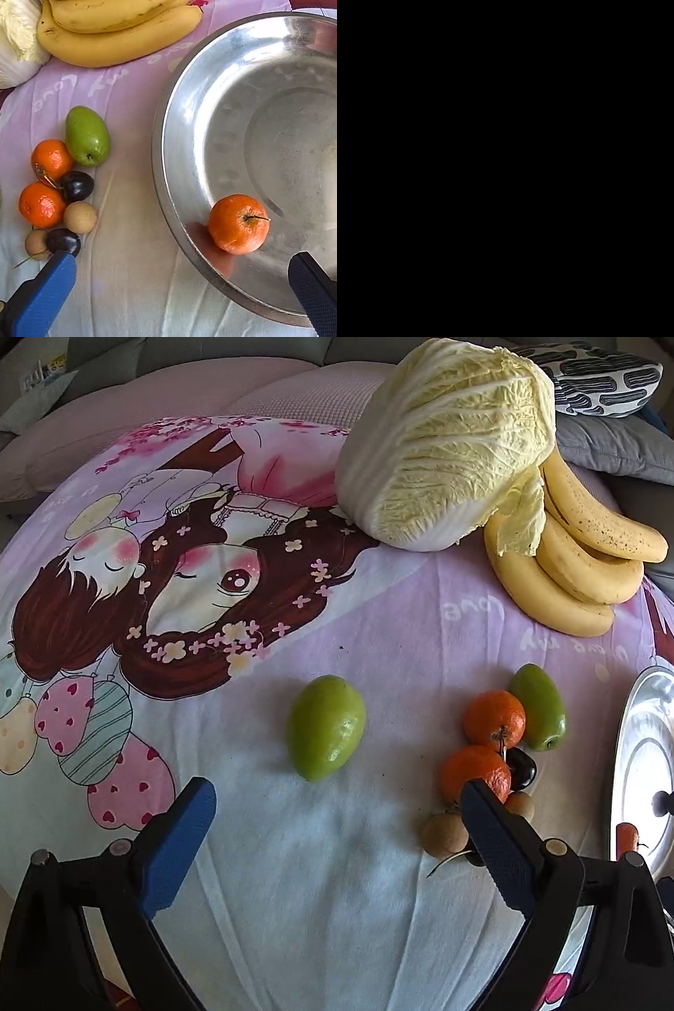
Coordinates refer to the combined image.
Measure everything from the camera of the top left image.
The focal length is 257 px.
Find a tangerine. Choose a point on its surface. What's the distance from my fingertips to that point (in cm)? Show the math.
Where the fingertips would meet: pixel (182, 248), depth ≈ 12.9 cm
Tangerine: pixel (238, 223), depth ≈ 14.4 cm
Forward = object depth − fingertip depth = 14.4 − 12.9 = 1.5 cm
Right of the fingertips ≈ 3.2 cm
Down from the fingertips ≈ -1.0 cm
Total distance = √(forward² + right² + down²) = √(1.5² + 3.2² + (-1.0)²) = 3.7 cm
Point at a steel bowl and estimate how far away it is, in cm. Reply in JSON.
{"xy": [301, 83], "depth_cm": 19.1}
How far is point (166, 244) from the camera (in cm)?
17.8
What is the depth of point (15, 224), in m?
0.21
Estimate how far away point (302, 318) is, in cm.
12.0
